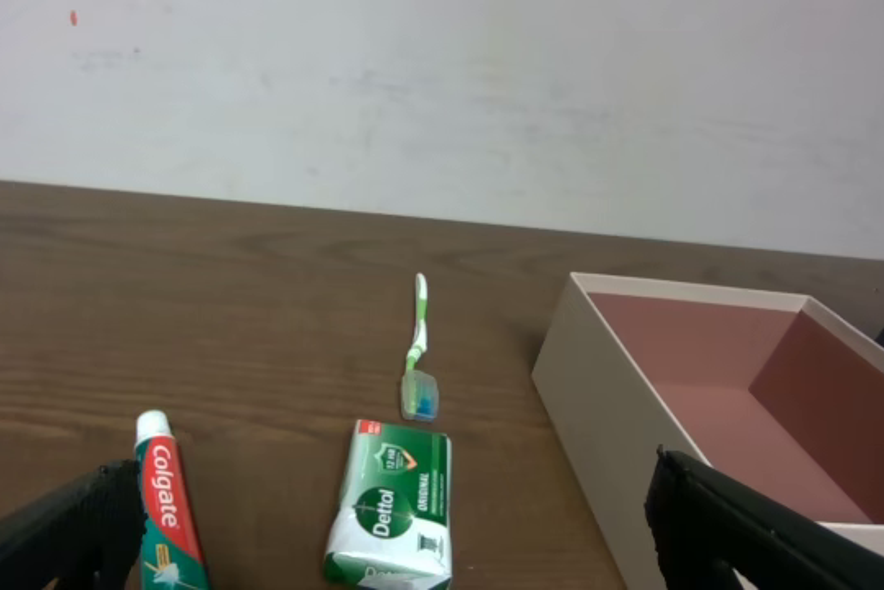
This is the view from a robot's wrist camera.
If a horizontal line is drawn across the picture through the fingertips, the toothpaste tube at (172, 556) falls below it.
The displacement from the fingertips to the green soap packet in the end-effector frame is 0.2 cm to the right, 13.2 cm down and 10.0 cm forward.
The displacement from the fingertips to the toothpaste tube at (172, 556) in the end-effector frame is 9.3 cm to the left, 13.2 cm down and 8.6 cm forward.
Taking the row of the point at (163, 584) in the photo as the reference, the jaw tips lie above it.
